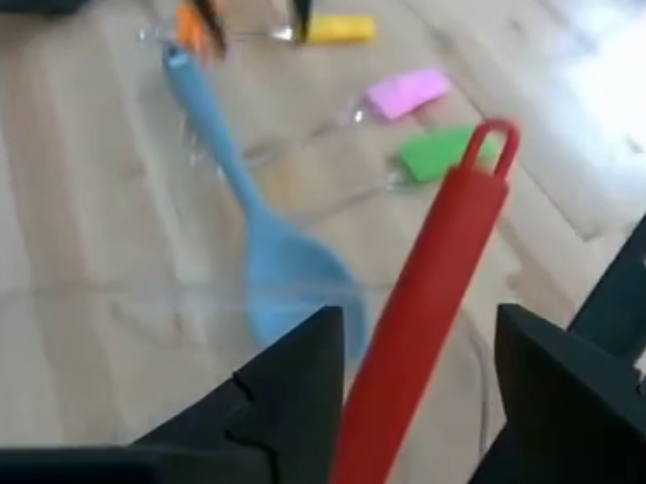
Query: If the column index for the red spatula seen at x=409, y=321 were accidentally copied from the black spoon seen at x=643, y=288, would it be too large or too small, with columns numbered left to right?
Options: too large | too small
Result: too large
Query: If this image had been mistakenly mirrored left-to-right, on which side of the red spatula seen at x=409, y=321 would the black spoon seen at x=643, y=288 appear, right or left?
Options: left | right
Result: left
